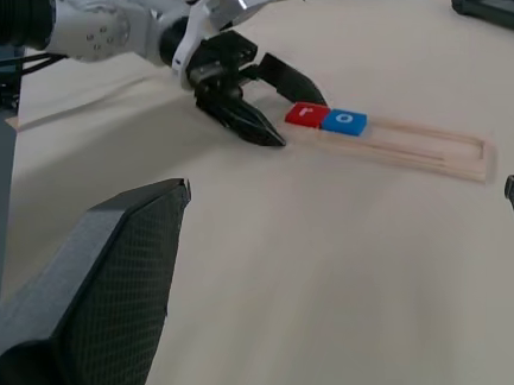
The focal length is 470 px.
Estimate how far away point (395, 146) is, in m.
0.384
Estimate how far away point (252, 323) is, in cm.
23.2
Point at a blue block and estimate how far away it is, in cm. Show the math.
Position in the image: (346, 122)
Opposite edges: (326, 118), (365, 126)
Size in pixels = sqrt((365 - 326)^2 + (126 - 118)^2) = 40 px
True size ≈ 3.4 cm
Distance = focal length * true size / size in pixels = 470 * 3.4 / 40 = 40.0 cm
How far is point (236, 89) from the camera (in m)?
0.388
